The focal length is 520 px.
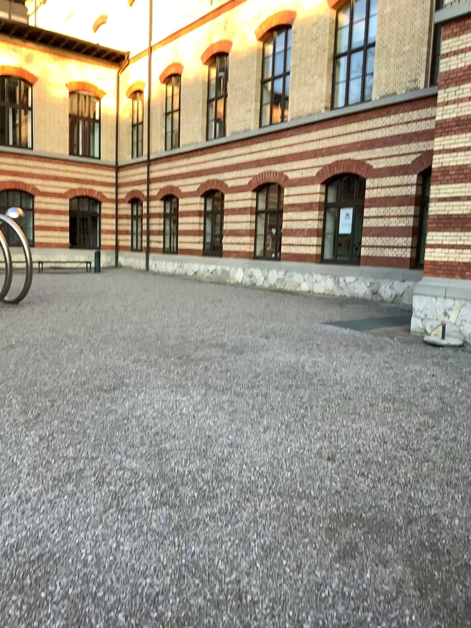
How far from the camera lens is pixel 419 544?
2703 mm

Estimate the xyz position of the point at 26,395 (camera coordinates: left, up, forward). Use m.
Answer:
(1.87, -0.79, 4.69)

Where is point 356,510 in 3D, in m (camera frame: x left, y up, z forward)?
(-0.71, -1.19, 3.04)

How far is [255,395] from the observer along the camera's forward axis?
4.91 m

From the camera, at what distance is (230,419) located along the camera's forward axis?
4.39 meters

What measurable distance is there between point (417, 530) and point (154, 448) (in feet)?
6.20

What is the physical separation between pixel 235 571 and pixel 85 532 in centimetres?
84

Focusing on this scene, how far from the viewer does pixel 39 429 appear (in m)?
4.05

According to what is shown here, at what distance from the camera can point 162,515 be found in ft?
9.66

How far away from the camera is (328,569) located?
249 cm

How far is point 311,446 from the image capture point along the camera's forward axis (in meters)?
3.93

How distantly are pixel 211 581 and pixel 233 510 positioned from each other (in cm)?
63

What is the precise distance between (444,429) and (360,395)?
0.86 m

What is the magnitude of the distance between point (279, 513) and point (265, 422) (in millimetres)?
1379

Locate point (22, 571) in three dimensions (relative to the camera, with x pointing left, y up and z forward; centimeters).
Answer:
(99, -123, 243)

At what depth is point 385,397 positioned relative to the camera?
484cm

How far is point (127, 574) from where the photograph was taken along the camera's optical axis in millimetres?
2434
